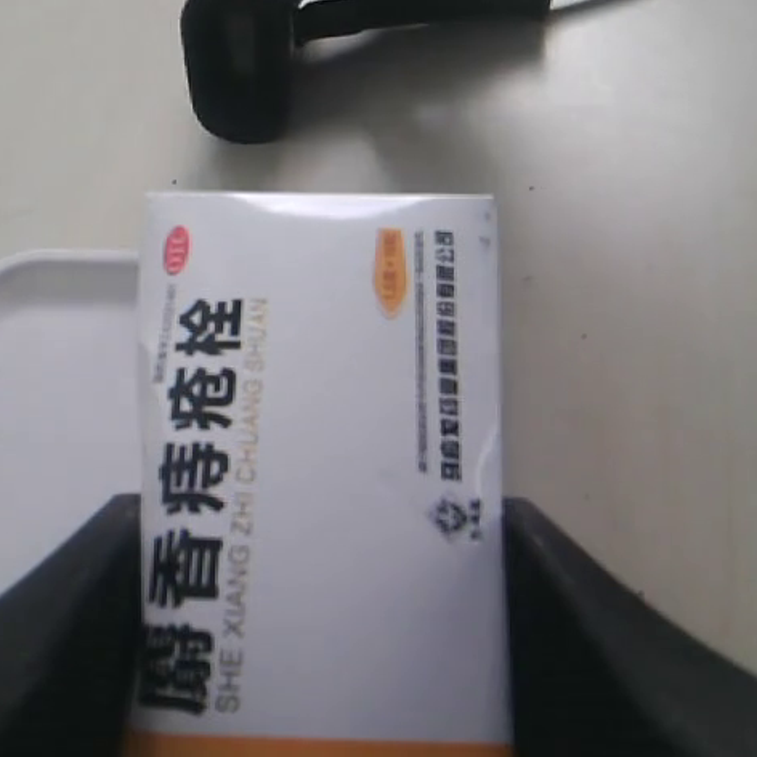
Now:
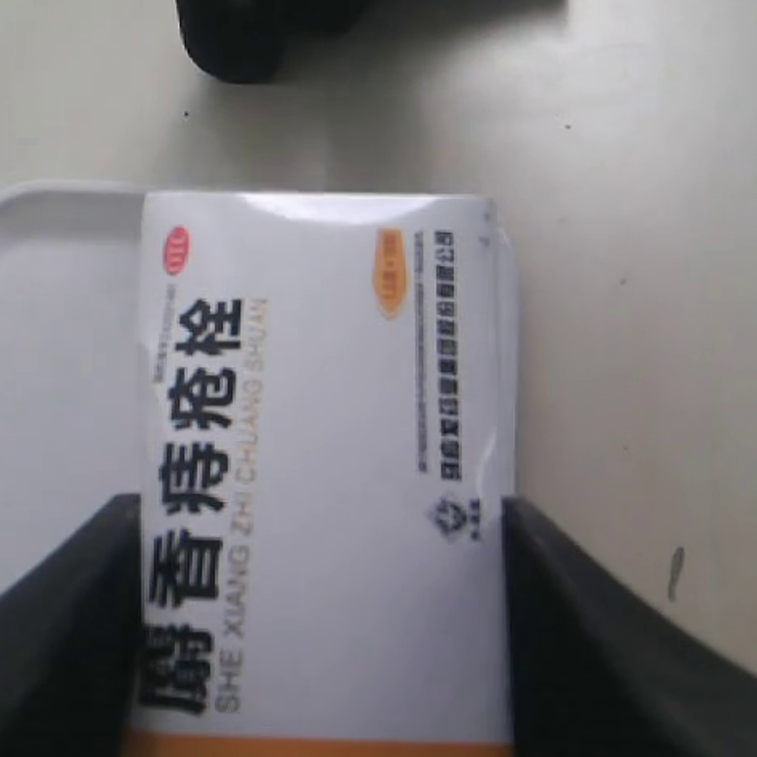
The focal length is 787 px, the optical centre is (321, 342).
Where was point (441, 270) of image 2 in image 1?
moved
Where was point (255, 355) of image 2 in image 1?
moved
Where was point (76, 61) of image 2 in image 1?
[71, 135]
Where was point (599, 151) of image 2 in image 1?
[560, 213]
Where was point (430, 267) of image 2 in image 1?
moved
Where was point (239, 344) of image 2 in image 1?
moved
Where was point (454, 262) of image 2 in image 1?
moved
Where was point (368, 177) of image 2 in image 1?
hidden
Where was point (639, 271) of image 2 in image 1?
[598, 327]
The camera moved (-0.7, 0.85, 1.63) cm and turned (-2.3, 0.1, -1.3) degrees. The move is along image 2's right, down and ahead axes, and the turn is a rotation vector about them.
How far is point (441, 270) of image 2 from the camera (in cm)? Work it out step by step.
Same point in image 1: it moved, so can't triangulate
Estimated depth ~ 11.1 cm
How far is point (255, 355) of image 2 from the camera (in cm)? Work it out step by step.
Same point in image 1: it moved, so can't triangulate
Estimated depth ~ 10.8 cm
